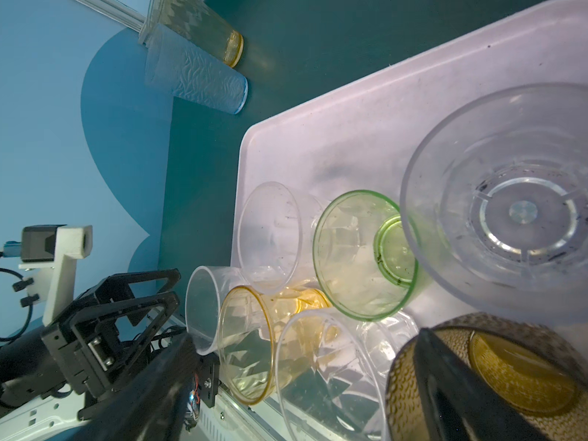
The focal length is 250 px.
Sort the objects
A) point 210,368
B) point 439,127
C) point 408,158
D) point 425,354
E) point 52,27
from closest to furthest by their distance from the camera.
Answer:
point 425,354 → point 439,127 → point 408,158 → point 210,368 → point 52,27

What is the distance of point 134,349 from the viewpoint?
0.246 m

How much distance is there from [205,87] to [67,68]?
0.506 meters

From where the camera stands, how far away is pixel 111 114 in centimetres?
65.3

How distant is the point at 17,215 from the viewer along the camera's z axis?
560 mm

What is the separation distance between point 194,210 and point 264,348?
0.404 metres

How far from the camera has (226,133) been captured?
0.466m

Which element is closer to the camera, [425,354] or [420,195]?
[425,354]

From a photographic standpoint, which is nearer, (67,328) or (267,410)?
(67,328)

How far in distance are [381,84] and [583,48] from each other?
0.132 m

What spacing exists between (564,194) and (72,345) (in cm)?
37.4

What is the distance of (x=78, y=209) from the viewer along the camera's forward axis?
2.036 feet

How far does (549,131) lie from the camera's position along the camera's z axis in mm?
108

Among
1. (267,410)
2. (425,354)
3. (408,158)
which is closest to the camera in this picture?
(425,354)

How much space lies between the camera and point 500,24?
160mm

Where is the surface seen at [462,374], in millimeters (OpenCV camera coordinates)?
(49, 41, 73)

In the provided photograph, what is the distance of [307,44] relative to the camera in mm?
315

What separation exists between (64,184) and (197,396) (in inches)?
21.71

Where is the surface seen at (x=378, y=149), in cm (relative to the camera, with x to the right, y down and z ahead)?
(8.1, -6.5, 23.2)

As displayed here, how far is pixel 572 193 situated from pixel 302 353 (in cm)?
19.4

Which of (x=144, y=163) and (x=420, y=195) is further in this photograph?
(x=144, y=163)

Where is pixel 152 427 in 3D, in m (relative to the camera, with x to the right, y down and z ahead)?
(-0.043, 0.058, 0.080)

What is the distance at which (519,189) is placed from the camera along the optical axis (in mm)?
153
